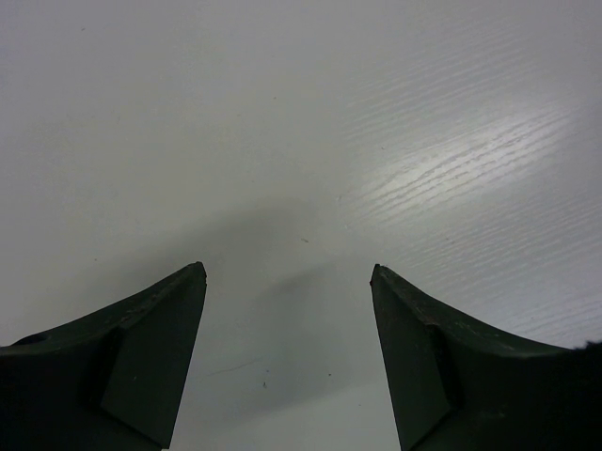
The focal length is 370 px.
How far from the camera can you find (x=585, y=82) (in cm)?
20.8

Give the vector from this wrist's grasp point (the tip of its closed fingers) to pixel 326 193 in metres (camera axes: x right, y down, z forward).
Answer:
(0.020, -0.038, 0.072)

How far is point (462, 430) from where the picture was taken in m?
0.070

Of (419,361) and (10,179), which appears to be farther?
(10,179)

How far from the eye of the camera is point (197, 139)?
226mm

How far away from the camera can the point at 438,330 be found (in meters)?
0.082

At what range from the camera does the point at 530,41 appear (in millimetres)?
210

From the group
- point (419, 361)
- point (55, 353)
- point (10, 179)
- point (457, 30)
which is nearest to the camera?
point (55, 353)

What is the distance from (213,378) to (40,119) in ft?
0.651

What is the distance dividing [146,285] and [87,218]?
0.057 m

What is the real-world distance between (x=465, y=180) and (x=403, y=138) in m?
0.044

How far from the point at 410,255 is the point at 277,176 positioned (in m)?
0.092

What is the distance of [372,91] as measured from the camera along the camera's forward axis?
217 mm

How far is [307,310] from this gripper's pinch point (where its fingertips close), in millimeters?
82

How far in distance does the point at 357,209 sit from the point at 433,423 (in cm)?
14.9

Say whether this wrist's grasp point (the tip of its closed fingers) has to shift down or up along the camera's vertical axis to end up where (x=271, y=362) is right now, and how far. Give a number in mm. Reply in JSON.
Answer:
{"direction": "down", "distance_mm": 66}

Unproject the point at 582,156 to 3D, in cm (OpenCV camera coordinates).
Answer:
(16.0, -4.0, 20.9)

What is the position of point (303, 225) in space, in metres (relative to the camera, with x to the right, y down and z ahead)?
(-0.001, -0.001, 0.223)

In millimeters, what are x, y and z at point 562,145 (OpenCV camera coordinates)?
(148, -47, 210)

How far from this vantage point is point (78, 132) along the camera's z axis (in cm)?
23.2

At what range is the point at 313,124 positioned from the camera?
0.724ft

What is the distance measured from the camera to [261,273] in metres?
0.226

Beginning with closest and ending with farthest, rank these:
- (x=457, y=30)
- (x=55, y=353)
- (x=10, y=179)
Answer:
(x=55, y=353) → (x=457, y=30) → (x=10, y=179)

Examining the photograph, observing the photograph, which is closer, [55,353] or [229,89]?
[55,353]

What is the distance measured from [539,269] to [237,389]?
7.70 inches

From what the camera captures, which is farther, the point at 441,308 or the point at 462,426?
the point at 441,308

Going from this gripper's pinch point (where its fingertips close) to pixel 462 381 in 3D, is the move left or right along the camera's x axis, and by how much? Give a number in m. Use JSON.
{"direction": "right", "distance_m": 0.036}
